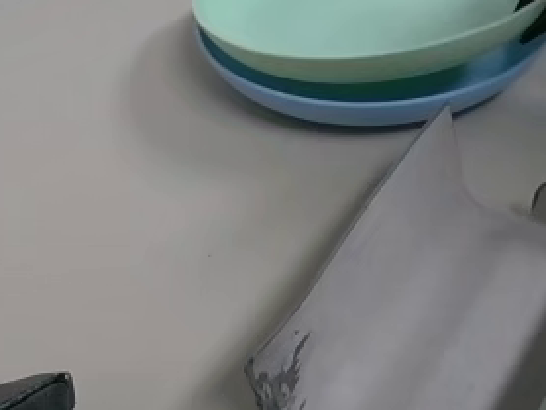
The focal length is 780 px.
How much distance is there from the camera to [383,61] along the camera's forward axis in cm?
34.3

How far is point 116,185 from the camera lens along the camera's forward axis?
1.118ft

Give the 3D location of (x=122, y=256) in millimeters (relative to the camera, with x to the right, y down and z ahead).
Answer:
(-60, 21, 309)

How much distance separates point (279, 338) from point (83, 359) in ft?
0.267

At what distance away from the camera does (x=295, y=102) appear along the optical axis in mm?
356

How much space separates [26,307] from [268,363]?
0.113 meters

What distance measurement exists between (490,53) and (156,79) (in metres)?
0.162

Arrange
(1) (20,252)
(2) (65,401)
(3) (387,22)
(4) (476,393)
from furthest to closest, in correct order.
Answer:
(3) (387,22)
(1) (20,252)
(4) (476,393)
(2) (65,401)

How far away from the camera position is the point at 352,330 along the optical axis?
26.2 centimetres

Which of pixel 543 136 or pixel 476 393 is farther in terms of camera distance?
pixel 543 136

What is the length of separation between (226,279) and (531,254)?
11.4cm

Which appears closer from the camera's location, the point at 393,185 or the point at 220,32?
the point at 393,185

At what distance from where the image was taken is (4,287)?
29.9 cm

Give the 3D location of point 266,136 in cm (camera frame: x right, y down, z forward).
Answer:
(-0.3, -3.1, 36.0)

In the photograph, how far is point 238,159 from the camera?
34.8 centimetres

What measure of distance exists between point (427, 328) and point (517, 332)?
0.099ft

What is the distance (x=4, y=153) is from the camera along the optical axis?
36.1 cm

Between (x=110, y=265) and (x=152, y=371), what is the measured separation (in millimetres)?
56

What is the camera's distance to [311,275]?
29.5 cm

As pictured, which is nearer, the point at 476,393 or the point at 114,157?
the point at 476,393

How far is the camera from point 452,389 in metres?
0.246

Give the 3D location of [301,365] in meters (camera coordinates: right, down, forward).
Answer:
(0.009, 0.051, 0.239)

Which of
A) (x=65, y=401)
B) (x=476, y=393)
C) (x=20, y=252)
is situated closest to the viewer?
(x=65, y=401)
